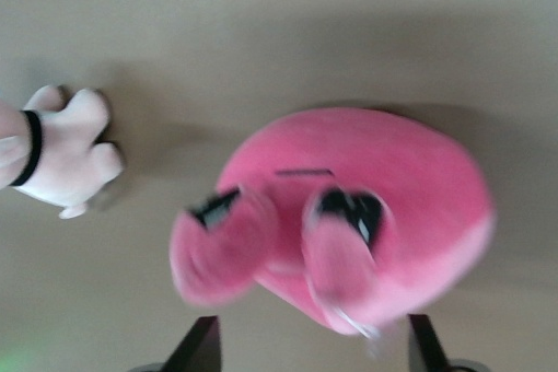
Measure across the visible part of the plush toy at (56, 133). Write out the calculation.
Actual size ≈ 12.4 cm
Endpoints: (56, 86), (56, 205)
Size in the image = 205 - 86 = 119 px
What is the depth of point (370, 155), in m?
0.211
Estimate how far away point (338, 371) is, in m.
0.443
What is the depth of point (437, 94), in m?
0.311
